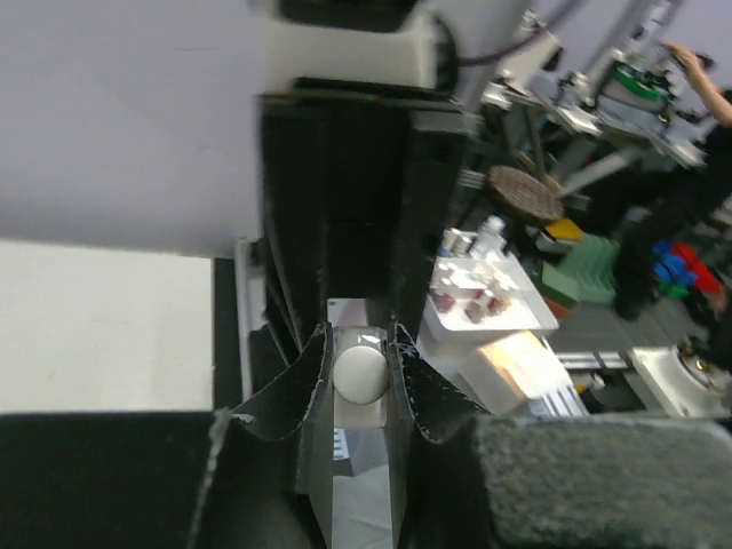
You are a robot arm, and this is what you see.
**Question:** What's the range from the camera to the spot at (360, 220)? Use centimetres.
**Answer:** Around 17.3 cm.

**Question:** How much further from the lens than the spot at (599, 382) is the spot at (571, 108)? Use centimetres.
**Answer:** 120.1 cm behind.

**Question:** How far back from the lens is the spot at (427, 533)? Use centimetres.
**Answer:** 5.9 cm or so.

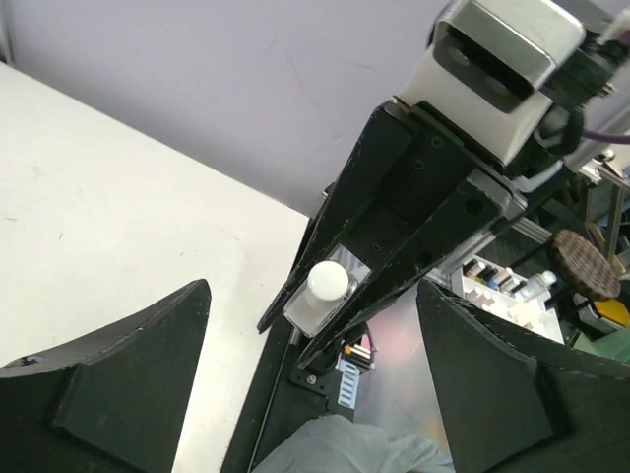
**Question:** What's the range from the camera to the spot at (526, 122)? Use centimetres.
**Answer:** Around 16.4 cm.

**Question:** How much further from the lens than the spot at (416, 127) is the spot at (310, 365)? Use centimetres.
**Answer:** 42.8 cm behind.

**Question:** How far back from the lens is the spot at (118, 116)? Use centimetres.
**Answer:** 81.4 cm or so.

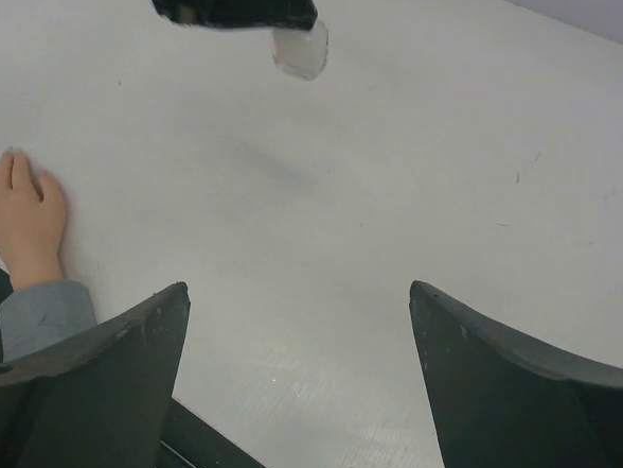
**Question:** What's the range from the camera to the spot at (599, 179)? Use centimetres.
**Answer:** Around 50.1 cm.

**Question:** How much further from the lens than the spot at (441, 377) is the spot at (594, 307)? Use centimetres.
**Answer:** 32.1 cm behind.

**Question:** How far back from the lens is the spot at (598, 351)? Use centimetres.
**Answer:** 41.6 cm or so.

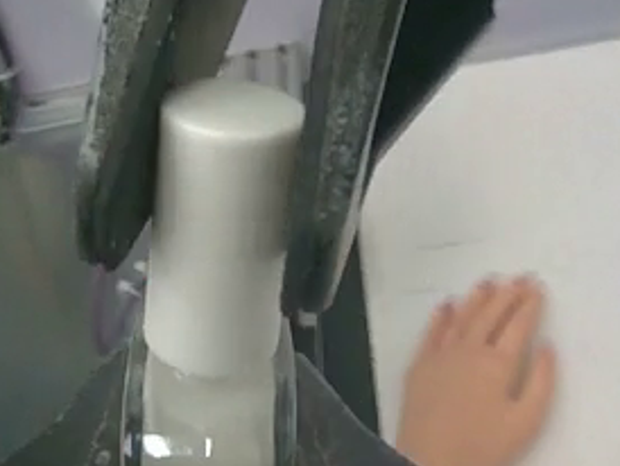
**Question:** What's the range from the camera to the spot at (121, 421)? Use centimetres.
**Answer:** Around 10.8 cm.

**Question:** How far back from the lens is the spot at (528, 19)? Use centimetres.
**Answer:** 88.0 cm or so.

